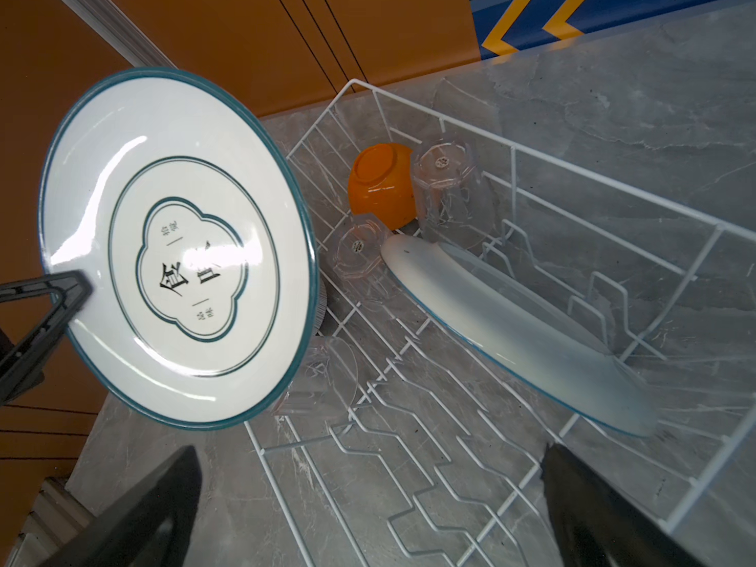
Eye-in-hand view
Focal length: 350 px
Sorting the image centre and the cream-backed plate at (175,209) by x descending, which comes first, the centre or the object?
A) the centre
B) the object
A) the centre
If you counted objects on each side of the photo's vertical midline, which side's count, left or right, would leave out the cream-backed plate at (175,209)?
A) right
B) left
A) right
